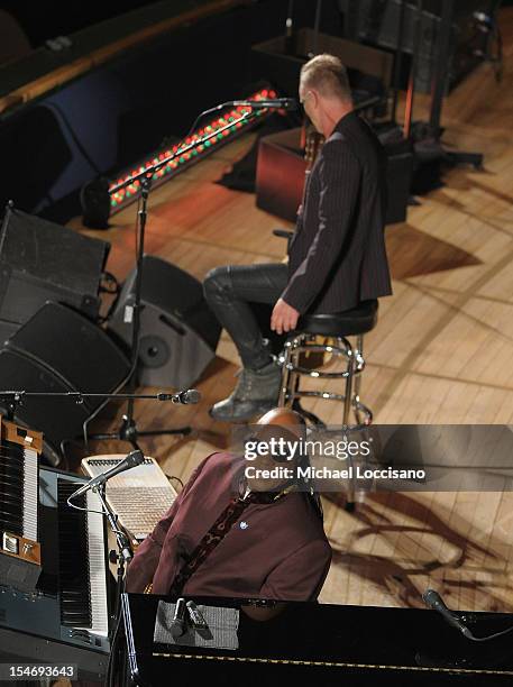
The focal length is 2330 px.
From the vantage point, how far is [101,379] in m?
10.5

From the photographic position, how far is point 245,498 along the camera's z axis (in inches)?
261

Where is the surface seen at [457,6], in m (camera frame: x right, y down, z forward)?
(1.67, -2.81, 19.45)

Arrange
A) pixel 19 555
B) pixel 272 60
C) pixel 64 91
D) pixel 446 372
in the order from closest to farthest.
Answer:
pixel 19 555, pixel 446 372, pixel 64 91, pixel 272 60

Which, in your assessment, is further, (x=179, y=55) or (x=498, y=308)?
(x=179, y=55)

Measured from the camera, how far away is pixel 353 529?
9.62 m

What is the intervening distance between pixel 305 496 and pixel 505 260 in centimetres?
796

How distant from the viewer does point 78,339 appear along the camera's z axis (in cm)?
1049

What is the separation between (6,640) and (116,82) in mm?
9623

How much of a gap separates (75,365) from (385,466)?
61.8 inches

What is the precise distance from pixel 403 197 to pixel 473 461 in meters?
5.50

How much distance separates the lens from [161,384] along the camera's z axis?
11.5 metres

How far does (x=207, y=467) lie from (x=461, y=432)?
392 cm

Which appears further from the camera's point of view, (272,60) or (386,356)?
(272,60)

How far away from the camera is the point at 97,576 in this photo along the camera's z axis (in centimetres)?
705

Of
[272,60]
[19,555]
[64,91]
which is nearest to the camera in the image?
[19,555]

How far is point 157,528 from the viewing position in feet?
23.7

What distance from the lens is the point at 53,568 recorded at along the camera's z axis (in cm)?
695

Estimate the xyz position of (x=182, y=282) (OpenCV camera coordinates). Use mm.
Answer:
(-369, -305, 11633)

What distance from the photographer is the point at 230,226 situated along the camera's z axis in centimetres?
1519

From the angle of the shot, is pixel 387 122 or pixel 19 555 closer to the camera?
pixel 19 555

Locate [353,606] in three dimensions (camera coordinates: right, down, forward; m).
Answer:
(0.26, 0.70, 6.22)

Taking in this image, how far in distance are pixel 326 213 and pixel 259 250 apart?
5.33 meters
